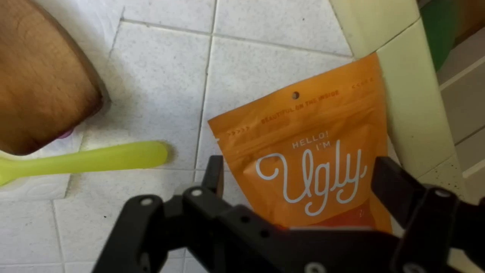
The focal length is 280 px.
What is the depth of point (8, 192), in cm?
20.8
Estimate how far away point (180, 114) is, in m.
0.206
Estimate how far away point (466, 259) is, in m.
0.382
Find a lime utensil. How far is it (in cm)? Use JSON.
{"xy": [113, 157], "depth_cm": 20.6}
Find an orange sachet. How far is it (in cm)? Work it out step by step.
Pixel: (302, 124)
Edges: (244, 195), (386, 141)
Apparent size = sqrt((386 - 244)^2 + (195 - 141)^2) = 152 px
True size ≈ 12.9 cm
Distance from the camera = focal length * true size / apparent size = 280 * 12.9 / 152 = 23.8 cm
